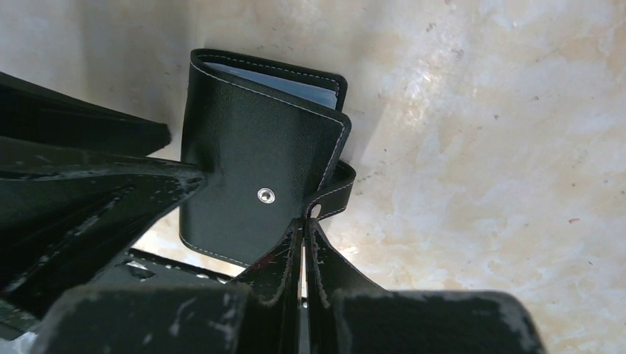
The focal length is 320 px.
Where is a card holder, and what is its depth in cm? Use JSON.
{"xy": [266, 129], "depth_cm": 14.2}
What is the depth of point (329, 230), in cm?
19.6
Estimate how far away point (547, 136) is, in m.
0.158
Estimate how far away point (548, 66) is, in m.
0.142
